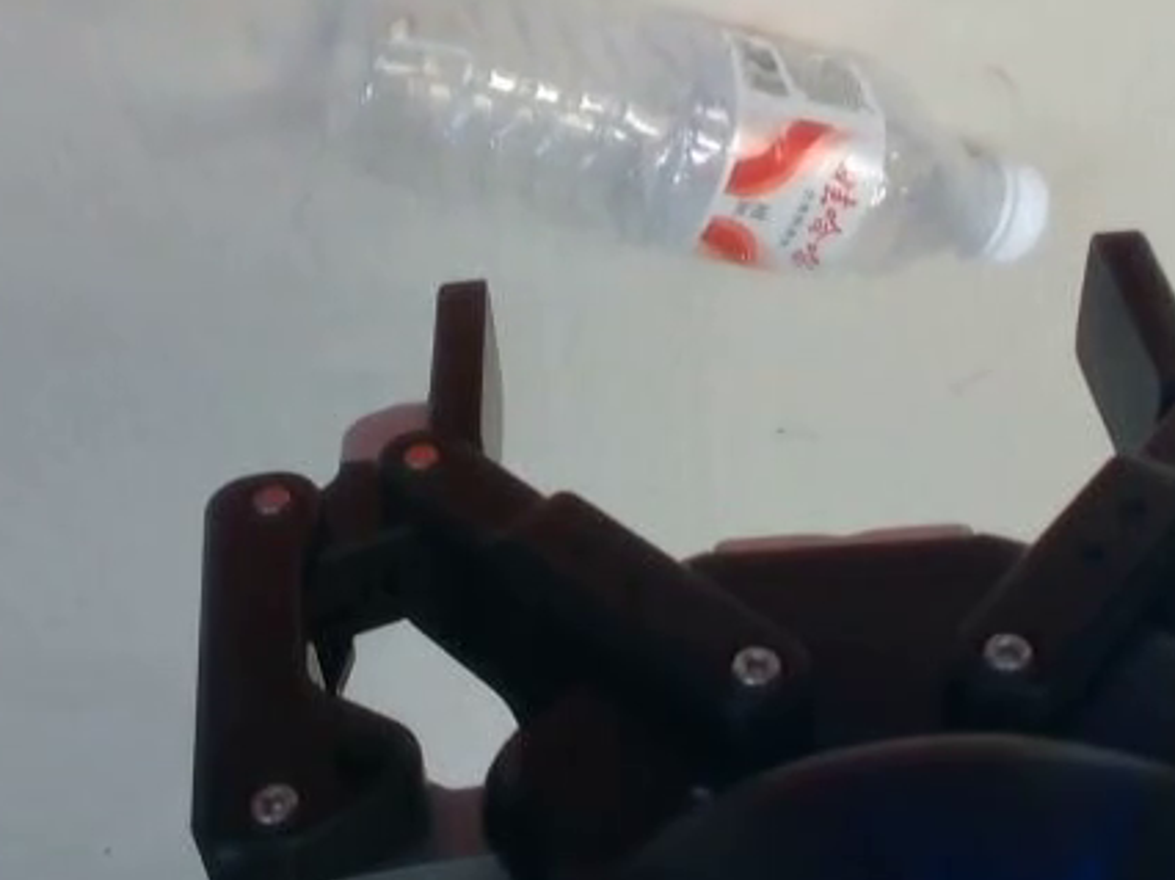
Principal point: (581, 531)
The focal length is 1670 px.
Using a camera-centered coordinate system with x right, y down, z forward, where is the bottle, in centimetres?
(0.5, -11.8, 46.6)

